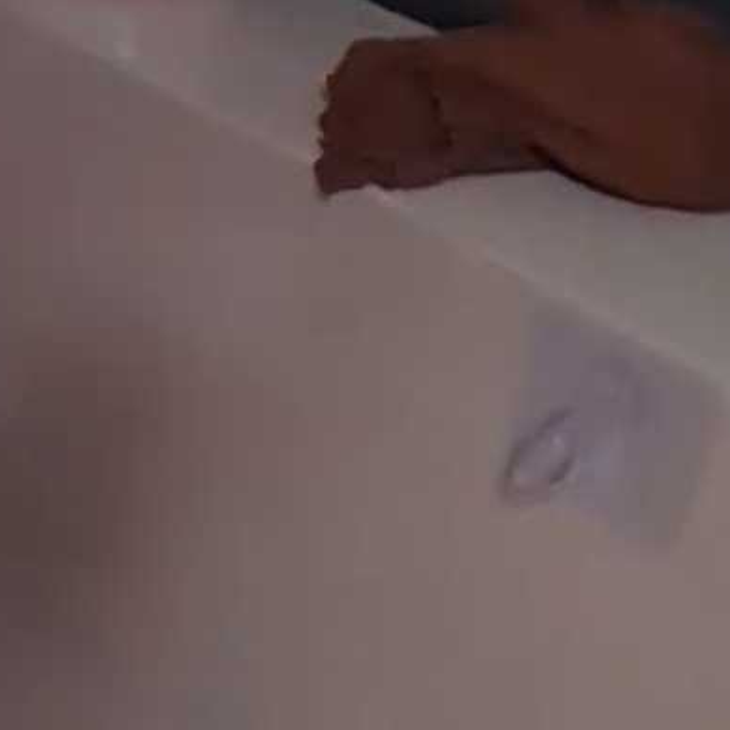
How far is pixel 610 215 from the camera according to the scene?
508mm

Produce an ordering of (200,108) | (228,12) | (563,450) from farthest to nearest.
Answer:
(228,12)
(200,108)
(563,450)

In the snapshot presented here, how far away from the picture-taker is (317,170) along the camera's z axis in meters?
0.51

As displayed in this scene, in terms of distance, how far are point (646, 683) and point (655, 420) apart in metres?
0.12

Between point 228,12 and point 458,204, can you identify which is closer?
point 458,204

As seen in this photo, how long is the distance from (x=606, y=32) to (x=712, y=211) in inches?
2.88

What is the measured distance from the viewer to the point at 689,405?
1.496 ft

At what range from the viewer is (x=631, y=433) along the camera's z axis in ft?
1.56

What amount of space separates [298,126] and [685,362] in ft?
0.56

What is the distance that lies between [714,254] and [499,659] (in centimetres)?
17.9

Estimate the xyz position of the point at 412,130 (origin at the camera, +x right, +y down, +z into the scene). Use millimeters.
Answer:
(16, -80, 512)

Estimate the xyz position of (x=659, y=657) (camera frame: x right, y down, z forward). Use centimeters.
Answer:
(10.3, 10.3, 52.8)

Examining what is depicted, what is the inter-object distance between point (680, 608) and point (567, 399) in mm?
88

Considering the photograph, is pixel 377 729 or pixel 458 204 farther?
pixel 377 729

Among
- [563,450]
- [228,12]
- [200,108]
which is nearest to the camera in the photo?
[563,450]

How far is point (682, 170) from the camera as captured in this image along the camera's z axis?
52.4cm

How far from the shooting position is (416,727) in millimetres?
623

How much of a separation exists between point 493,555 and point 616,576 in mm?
53

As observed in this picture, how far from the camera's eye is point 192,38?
0.59m

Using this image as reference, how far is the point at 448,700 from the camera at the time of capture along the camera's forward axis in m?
0.61

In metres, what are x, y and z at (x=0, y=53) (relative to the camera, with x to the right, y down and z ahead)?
(-0.161, -0.138, 0.648)

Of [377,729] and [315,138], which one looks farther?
[377,729]

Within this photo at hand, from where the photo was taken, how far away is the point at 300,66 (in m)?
0.56
